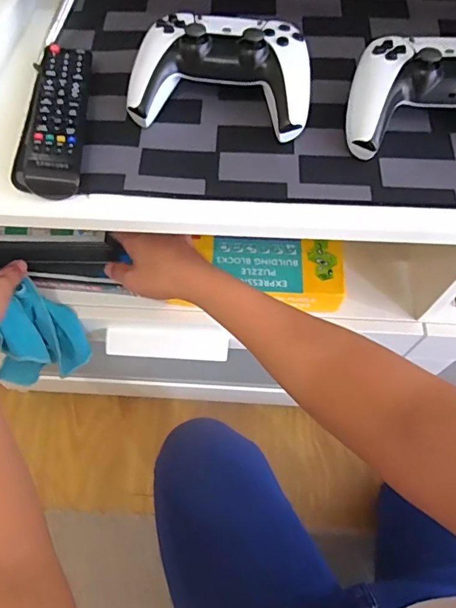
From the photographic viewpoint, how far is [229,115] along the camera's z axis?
1.451 feet

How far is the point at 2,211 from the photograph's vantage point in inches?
14.83

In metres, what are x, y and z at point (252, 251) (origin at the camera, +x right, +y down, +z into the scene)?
(0.026, -0.058, 0.544)

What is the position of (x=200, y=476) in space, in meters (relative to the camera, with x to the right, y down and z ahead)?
(-0.036, 0.221, 0.563)

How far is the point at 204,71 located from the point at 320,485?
630 mm

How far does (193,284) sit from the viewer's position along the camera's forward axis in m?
0.415

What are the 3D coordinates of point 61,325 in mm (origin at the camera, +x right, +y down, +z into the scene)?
(-196, 26, 522)

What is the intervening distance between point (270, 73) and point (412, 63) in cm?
11.1

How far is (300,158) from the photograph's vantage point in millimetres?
419

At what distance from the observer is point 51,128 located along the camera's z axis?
0.387 meters

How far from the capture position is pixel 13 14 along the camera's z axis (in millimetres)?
459

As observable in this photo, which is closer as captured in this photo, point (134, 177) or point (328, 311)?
point (134, 177)

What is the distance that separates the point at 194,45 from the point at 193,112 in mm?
51

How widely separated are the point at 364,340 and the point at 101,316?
315mm

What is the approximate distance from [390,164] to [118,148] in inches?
9.19

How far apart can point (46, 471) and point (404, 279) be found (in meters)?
0.639

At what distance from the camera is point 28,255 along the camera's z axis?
51.2 centimetres

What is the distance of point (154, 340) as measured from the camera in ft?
1.803

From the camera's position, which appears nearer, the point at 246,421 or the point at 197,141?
the point at 197,141

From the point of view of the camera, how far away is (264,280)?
52.6 cm

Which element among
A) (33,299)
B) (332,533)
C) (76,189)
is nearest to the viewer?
(76,189)

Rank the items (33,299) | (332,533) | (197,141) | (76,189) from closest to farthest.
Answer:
(76,189), (197,141), (33,299), (332,533)

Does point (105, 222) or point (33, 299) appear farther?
point (33, 299)
